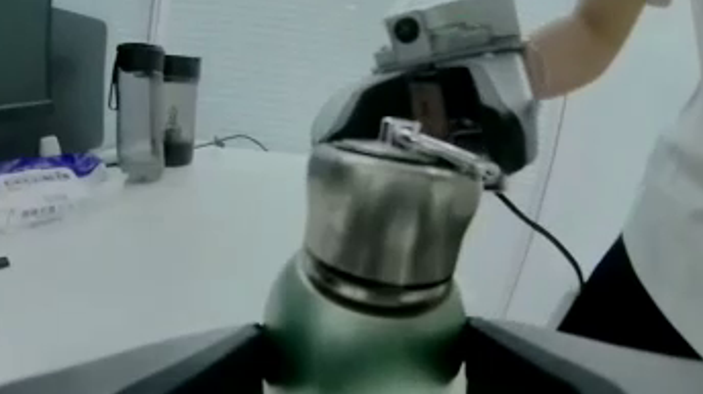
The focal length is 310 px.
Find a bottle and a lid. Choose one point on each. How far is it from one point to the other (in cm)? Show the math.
Bottle: pixel (362, 313), depth: about 8.9 cm
Lid: pixel (389, 215), depth: about 8.9 cm
Difference in the image plane: about 3.1 cm
Depth difference = 8.9 - 8.9 = 0.0 cm
Straight-line distance = sqrt(difference in the image plane^2 + depth difference^2) = sqrt(3.1^2 + 0.0^2) = 3.1 cm
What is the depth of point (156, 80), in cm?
38.5
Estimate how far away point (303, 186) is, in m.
0.507
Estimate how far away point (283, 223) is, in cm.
35.8
